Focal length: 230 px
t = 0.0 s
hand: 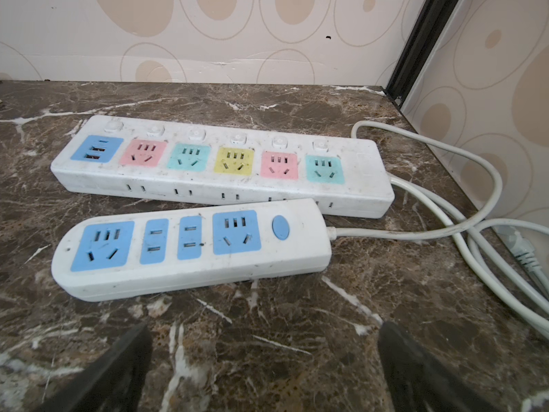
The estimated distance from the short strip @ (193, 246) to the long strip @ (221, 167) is 7.9 centimetres.
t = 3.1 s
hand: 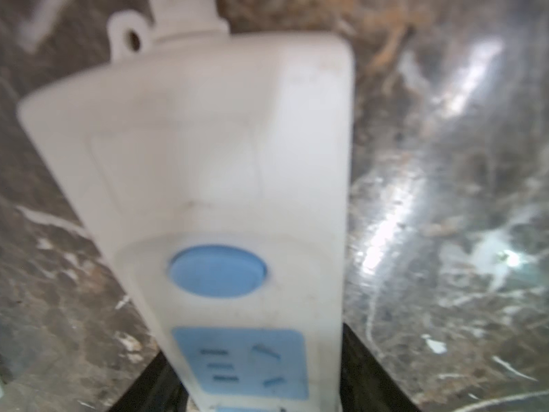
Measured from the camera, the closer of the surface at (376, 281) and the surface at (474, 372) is the surface at (376, 281).
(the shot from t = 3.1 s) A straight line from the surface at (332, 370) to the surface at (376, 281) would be 3.4 centimetres long.
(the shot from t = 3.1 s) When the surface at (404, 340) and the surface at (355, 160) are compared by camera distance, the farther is the surface at (404, 340).
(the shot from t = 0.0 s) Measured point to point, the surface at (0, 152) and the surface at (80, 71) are 19.1 centimetres apart.
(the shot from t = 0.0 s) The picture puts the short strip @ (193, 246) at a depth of 16.2 centimetres.
